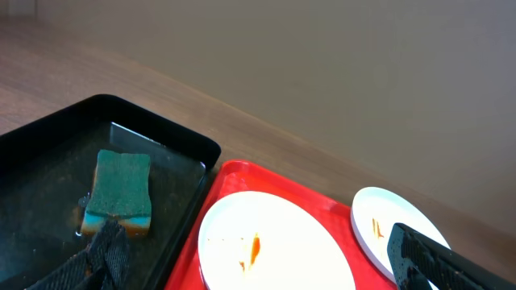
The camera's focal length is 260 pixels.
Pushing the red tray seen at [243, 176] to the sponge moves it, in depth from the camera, closer
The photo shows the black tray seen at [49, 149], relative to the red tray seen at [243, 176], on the left.
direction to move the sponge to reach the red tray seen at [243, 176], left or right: right
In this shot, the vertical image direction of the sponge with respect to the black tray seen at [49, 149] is down.
